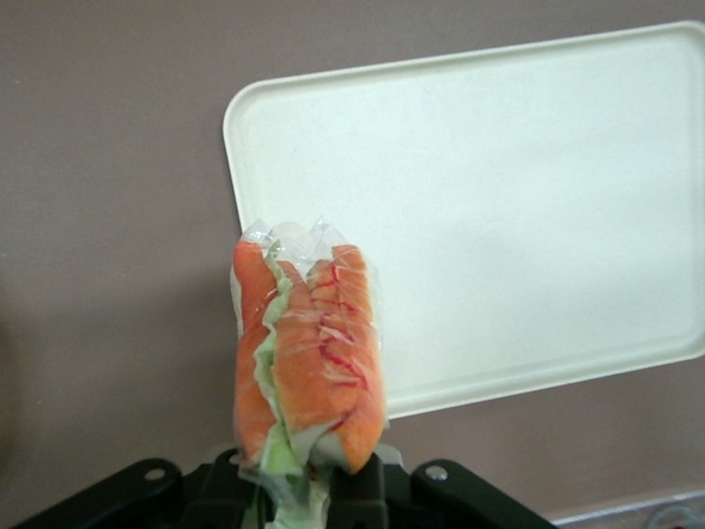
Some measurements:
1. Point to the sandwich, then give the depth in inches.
column 307, row 358, 5 inches
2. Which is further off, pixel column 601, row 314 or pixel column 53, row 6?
pixel column 601, row 314
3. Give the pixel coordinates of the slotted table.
I can't find the slotted table in this picture.
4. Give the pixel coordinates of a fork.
The camera can't see the fork from here.
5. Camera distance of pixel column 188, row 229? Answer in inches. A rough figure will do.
13 inches
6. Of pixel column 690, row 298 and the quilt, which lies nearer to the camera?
This image doesn't seem to have a quilt in it.
